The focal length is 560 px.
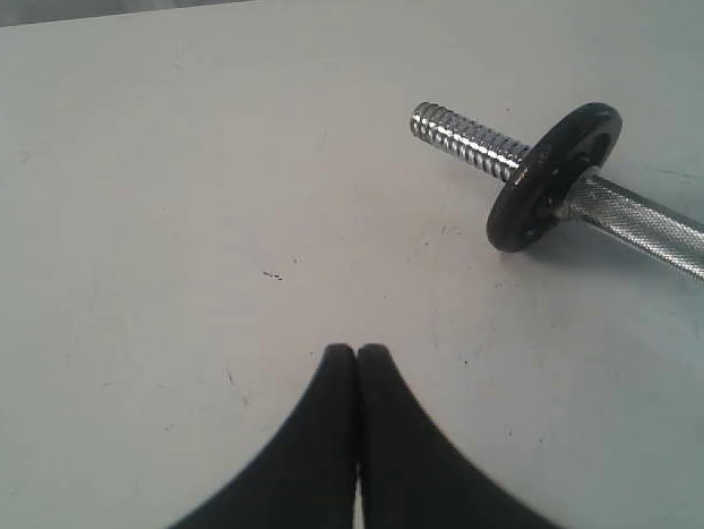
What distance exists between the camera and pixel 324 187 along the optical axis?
0.383 metres

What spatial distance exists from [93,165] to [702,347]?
16.18 inches

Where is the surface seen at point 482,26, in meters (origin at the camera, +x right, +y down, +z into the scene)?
(0.132, -0.240, 0.555)

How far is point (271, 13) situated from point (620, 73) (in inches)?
14.82

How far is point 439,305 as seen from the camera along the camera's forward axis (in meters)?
0.297

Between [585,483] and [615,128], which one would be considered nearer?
[585,483]

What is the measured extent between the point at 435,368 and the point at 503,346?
0.118 feet

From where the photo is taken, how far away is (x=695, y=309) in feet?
0.929

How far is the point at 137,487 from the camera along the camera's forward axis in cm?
24.1

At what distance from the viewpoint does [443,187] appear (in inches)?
14.63

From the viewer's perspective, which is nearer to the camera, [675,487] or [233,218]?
[675,487]

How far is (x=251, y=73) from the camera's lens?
1.714 ft

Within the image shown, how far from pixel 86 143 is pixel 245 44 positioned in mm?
206

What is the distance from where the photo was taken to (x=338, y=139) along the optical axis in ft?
1.399

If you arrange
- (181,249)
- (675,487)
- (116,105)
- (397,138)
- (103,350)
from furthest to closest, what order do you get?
(116,105)
(397,138)
(181,249)
(103,350)
(675,487)

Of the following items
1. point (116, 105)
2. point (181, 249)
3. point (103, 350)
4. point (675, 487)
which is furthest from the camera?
point (116, 105)

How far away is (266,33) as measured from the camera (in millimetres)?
587

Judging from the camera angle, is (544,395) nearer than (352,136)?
Yes

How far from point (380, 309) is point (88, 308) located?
0.165m

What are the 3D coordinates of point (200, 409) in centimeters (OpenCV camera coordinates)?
(-7.1, 6.8, 26.5)

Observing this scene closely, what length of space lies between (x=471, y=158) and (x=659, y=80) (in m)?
0.236

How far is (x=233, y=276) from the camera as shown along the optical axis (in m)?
0.326

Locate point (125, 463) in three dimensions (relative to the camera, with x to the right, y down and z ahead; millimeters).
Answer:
(-99, 87, 250)
